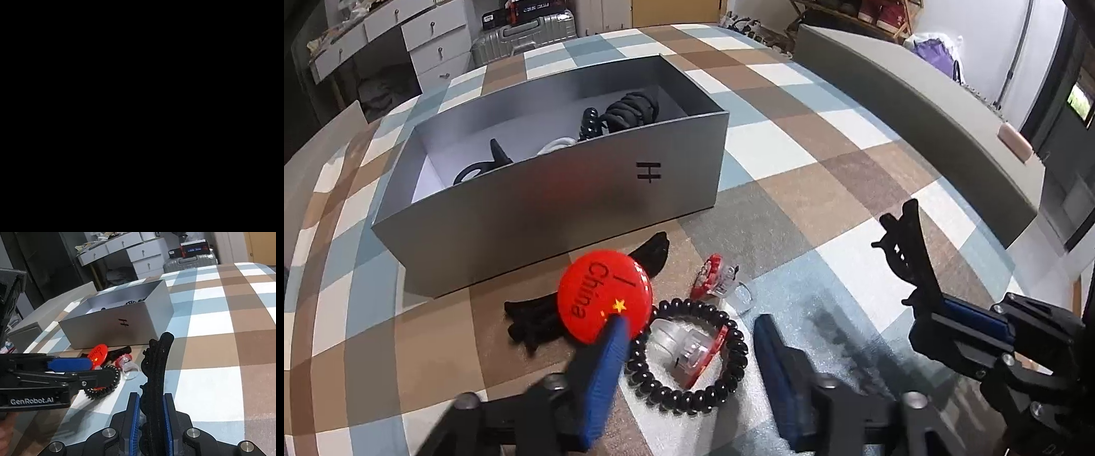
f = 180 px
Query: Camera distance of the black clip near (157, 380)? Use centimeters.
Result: 11.7 cm.
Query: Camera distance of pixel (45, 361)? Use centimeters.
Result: 19.2 cm.
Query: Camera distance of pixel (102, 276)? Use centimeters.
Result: 221.2 cm.
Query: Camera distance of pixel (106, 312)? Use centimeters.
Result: 24.5 cm.
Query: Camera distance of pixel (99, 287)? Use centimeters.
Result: 219.7 cm.
